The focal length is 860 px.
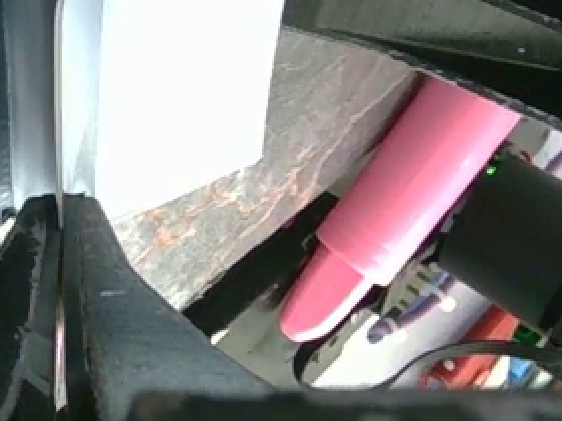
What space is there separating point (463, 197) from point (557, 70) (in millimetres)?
197

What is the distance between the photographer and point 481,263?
1.323ft

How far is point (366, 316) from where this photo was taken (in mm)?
420

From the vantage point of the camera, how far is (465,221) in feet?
1.317

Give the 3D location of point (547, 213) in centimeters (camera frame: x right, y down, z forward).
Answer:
(10.6, 0.0, 39.3)

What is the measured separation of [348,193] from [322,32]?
0.138 meters

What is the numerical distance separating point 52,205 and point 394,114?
0.213 metres

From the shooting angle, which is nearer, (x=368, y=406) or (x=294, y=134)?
(x=368, y=406)

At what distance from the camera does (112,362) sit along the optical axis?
0.264 ft

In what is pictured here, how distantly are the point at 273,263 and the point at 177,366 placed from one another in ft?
0.815

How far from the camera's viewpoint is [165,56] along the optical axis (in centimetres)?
17.5

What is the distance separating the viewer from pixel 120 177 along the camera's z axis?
0.618 feet

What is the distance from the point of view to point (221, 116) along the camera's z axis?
0.199 meters

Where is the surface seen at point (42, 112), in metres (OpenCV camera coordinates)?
(-0.047, -0.019, 0.165)

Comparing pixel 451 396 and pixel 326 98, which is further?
pixel 326 98

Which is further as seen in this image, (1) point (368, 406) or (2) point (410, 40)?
(2) point (410, 40)

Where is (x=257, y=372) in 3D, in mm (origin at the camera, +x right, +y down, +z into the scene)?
(-12, 65, 365)

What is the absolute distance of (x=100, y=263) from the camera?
0.109 m

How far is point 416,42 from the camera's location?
20.4 cm

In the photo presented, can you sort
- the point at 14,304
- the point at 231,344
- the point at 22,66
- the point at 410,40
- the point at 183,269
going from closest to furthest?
the point at 14,304 < the point at 22,66 < the point at 410,40 < the point at 183,269 < the point at 231,344

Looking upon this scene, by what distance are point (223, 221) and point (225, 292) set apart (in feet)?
0.168

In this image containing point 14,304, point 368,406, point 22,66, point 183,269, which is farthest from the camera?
point 183,269

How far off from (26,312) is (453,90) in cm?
25.8
